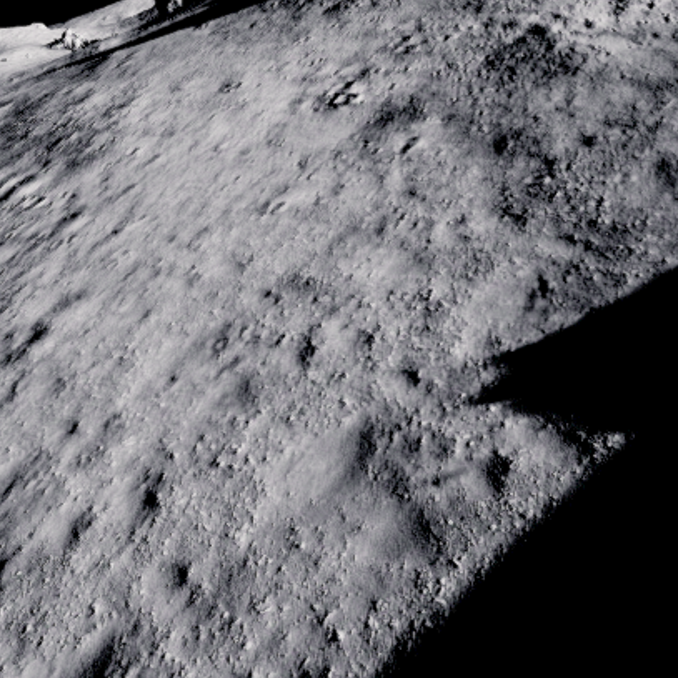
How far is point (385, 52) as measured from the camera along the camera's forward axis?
20645 mm

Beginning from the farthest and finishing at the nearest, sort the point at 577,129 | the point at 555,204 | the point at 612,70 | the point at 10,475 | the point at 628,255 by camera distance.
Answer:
the point at 612,70
the point at 577,129
the point at 555,204
the point at 10,475
the point at 628,255

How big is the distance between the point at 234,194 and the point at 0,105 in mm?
21785

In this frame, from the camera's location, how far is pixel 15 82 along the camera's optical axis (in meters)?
38.4

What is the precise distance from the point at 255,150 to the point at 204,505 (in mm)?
12155

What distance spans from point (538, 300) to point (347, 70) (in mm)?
14717

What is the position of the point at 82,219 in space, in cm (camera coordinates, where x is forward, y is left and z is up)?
(1641, 683, 310)

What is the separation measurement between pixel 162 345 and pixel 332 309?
3.31m

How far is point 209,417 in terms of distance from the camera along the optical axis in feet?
28.7

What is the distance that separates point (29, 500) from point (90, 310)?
4.96m

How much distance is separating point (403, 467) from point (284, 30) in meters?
24.8

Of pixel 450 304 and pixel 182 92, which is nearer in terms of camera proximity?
pixel 450 304

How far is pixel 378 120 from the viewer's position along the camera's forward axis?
16185 mm

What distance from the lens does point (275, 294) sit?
10.9m

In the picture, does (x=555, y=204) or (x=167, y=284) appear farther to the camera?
(x=167, y=284)

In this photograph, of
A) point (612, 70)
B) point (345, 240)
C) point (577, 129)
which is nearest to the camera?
point (345, 240)

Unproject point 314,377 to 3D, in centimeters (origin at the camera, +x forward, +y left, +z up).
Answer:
(871, 35, -66)

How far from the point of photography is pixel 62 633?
6479 millimetres

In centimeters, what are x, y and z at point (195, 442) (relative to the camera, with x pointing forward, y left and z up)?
(840, 213, -163)

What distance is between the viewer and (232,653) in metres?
5.53

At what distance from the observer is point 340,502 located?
6.66 m

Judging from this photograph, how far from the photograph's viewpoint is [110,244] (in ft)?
48.3

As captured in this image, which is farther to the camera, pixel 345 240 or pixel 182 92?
pixel 182 92
